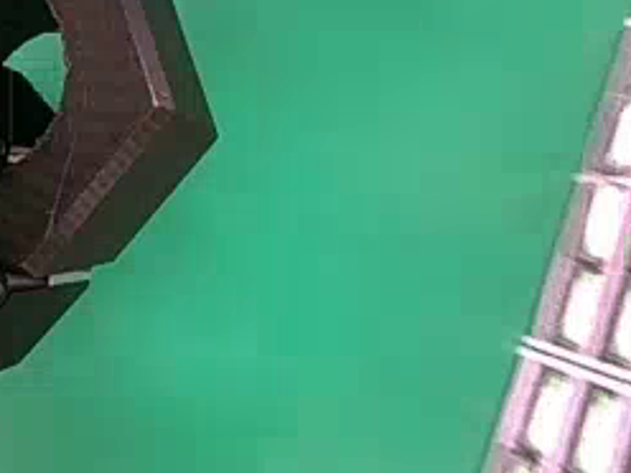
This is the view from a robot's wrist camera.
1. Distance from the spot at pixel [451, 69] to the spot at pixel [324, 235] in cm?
15.5
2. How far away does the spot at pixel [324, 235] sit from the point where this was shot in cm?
34.5
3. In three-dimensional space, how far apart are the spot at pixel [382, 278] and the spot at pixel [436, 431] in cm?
15.2
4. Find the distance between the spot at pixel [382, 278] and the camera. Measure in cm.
38.2
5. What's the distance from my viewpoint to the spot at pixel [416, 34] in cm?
36.3
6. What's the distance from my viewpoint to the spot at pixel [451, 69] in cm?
38.9
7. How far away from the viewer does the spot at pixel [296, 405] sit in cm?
35.4
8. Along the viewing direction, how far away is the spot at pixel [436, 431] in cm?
44.8
